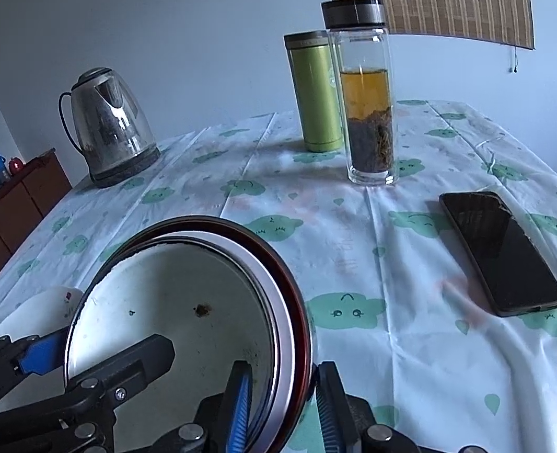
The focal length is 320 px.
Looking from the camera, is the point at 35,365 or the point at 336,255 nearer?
the point at 35,365

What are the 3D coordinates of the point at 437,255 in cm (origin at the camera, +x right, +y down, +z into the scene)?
(13.7, 2.1, 25.3)

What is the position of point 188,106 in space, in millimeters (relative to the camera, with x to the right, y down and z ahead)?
(-528, -733, 1785)

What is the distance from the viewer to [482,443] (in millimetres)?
122

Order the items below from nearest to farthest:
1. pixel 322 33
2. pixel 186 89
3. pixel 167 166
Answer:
pixel 322 33, pixel 167 166, pixel 186 89

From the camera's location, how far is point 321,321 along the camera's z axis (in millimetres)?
223

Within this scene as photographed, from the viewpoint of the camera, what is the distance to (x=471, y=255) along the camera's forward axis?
0.24 meters

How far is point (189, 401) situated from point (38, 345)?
0.09 meters

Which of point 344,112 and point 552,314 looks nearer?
point 552,314

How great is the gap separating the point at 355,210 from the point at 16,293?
1.606ft

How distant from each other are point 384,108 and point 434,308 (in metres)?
0.22

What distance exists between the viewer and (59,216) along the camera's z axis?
55.6 cm

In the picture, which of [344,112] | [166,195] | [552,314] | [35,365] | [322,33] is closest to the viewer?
[35,365]

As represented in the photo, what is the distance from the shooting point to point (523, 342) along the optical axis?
164 millimetres

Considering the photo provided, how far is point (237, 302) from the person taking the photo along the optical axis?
0.14 m

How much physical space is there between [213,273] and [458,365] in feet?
0.53

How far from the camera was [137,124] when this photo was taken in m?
0.60

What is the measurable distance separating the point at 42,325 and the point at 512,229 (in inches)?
18.77

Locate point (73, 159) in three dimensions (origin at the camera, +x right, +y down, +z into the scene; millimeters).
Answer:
(-1539, -585, 2064)

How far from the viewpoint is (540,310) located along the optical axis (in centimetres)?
18.1

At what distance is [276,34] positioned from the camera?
1502mm

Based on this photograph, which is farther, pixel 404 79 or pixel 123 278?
pixel 404 79

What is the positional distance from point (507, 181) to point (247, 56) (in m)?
1.59
